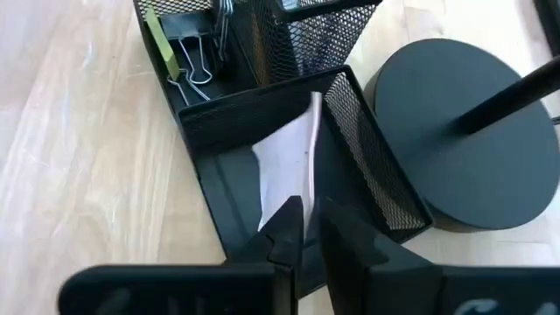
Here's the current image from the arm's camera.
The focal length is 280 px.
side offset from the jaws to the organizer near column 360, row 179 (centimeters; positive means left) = -4.4
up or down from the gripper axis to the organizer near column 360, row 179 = down
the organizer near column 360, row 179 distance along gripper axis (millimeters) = 82
